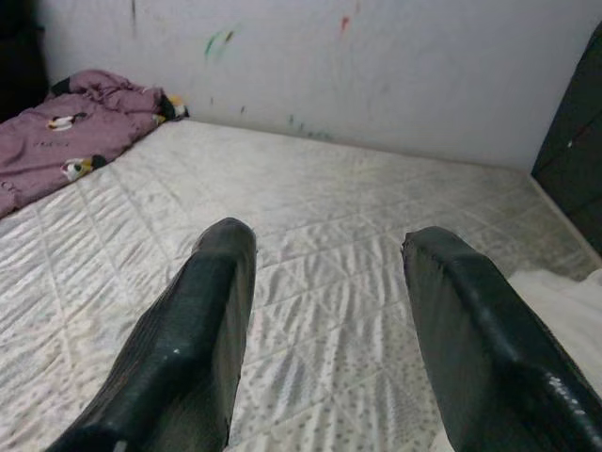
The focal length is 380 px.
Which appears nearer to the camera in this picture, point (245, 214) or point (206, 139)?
point (245, 214)

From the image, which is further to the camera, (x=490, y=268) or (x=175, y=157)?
(x=175, y=157)

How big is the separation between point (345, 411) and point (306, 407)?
0.053 meters

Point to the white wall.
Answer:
[328,67]

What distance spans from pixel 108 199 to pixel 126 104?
1.847 feet

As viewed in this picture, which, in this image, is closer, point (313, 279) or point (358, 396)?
point (358, 396)

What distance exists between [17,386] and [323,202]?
685mm

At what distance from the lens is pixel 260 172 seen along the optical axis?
1.075 metres

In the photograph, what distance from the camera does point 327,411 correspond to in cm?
50.1

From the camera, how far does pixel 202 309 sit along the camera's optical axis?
62 mm

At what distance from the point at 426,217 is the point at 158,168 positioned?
0.726 metres

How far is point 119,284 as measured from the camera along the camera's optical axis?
0.663 m

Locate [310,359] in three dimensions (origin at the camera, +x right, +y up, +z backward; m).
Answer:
(0.015, -0.202, -0.568)

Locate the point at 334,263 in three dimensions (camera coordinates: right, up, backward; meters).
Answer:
(0.068, -0.079, -0.766)

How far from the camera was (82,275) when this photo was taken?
67.6cm

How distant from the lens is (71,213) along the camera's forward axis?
83.5cm

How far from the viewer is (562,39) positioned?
3.433 feet

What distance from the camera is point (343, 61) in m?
1.219
